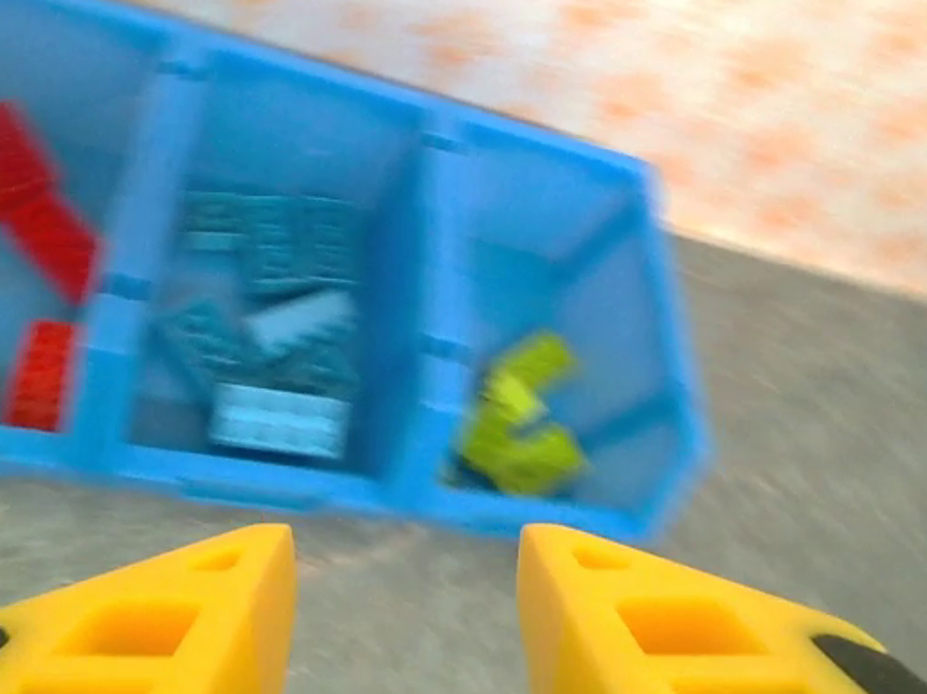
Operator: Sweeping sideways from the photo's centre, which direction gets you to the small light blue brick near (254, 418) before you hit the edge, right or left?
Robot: Left.
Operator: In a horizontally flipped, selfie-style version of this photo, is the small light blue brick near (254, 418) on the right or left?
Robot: Right.
